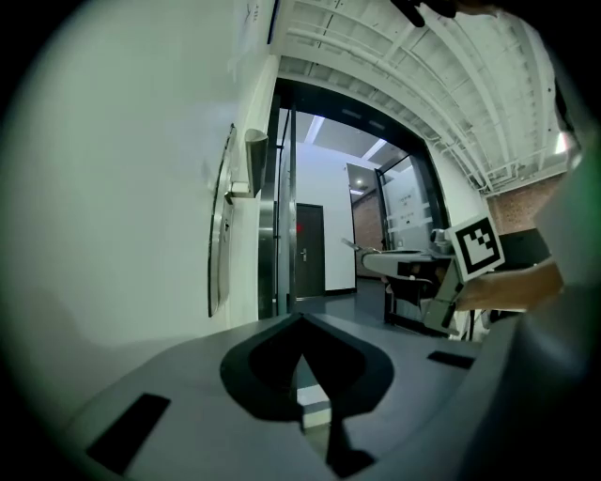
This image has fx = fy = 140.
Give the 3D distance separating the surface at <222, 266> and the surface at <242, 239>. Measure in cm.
Straight line: 10.6 cm.

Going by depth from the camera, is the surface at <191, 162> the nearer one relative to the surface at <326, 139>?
yes

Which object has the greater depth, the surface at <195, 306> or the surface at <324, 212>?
The surface at <324, 212> is the farther one.

